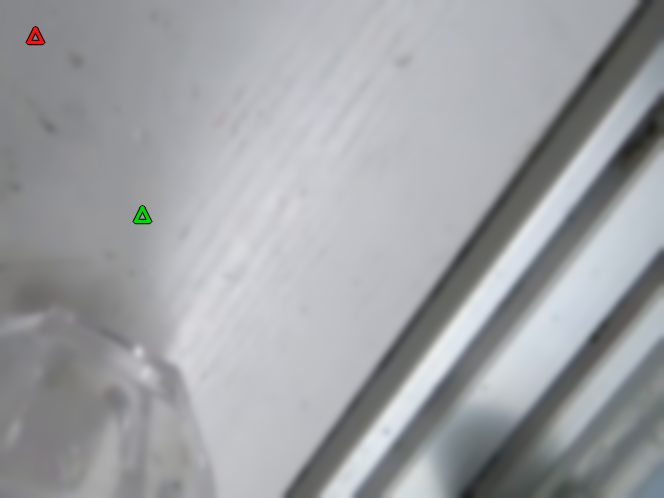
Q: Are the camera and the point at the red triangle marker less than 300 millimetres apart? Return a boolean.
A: True
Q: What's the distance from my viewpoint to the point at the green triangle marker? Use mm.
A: 142 millimetres.
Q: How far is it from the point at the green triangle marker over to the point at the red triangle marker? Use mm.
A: 40 millimetres.
